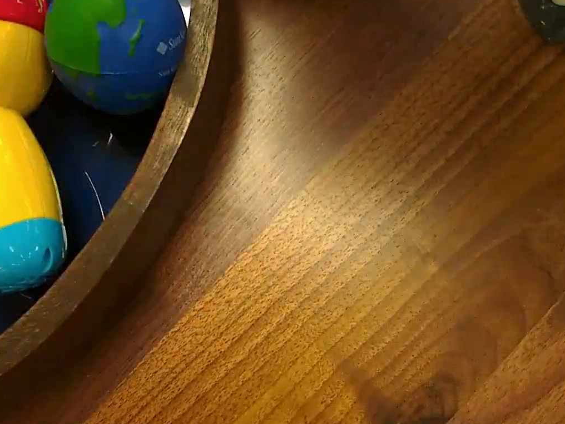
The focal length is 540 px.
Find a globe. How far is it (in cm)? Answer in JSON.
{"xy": [114, 29], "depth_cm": 21.1}
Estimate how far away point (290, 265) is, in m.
0.264
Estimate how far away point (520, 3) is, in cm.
26.6
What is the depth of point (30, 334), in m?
0.229
